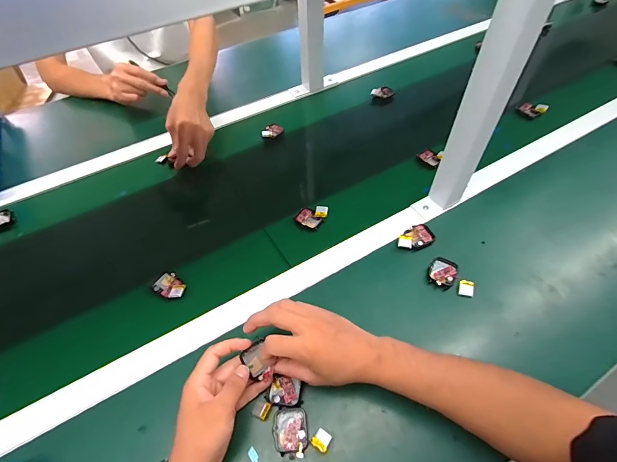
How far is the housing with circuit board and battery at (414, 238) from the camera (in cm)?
55.2
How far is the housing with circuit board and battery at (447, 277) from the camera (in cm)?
51.3
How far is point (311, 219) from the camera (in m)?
0.579
